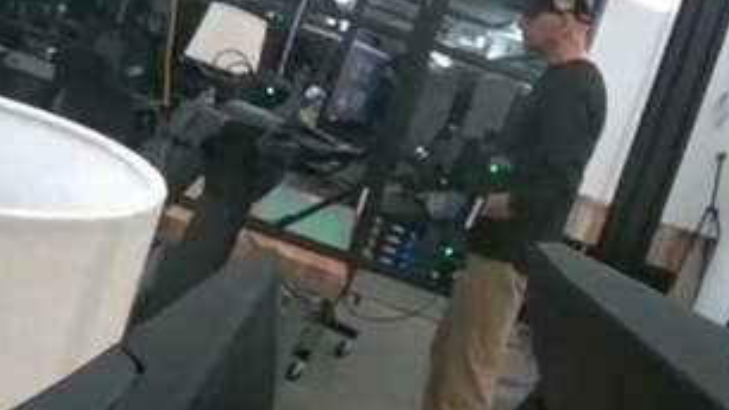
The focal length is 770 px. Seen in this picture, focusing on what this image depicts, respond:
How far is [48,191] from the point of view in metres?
0.308

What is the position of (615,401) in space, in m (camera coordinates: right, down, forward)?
(0.026, 0.020, 0.082)

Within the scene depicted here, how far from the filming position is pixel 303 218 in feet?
8.075

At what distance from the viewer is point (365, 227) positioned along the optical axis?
246.7 cm

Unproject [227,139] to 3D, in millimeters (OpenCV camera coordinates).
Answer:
(-129, -62, 719)

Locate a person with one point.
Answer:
[518,232]

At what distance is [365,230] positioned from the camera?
245.7cm

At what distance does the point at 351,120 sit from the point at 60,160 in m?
3.265

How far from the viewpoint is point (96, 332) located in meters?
0.246

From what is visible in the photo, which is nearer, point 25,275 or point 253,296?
point 253,296

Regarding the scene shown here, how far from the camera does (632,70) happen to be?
4848 millimetres

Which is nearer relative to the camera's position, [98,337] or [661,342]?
[661,342]

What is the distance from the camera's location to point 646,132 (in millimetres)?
699

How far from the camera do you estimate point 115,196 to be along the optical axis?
0.938 feet

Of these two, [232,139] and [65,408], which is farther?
[232,139]

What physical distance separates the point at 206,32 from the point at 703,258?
3626mm

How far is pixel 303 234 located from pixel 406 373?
5.309ft

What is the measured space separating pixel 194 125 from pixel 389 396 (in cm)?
288.8
